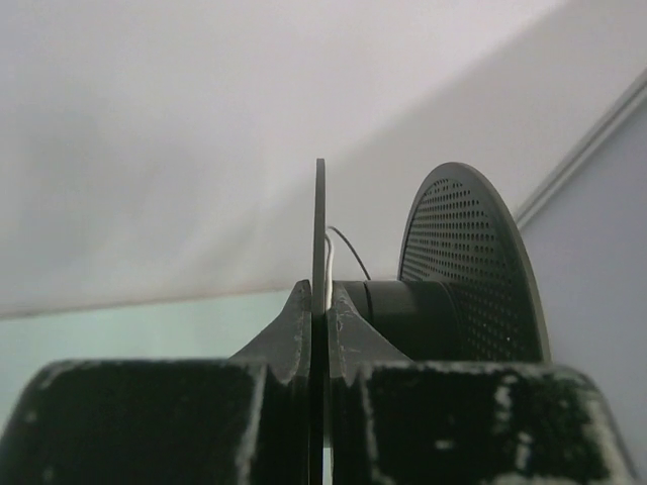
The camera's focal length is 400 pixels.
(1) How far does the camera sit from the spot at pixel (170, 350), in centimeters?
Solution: Around 57.3 cm.
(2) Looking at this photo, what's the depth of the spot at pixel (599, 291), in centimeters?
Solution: Around 75.7 cm.
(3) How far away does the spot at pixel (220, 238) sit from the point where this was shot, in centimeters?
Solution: Around 57.6 cm.
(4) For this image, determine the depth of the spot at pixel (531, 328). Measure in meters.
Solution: Around 0.122 m.
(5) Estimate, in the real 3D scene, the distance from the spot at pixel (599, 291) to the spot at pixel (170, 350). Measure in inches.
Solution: Around 30.8 in.
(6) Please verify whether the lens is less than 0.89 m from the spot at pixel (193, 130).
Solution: Yep.
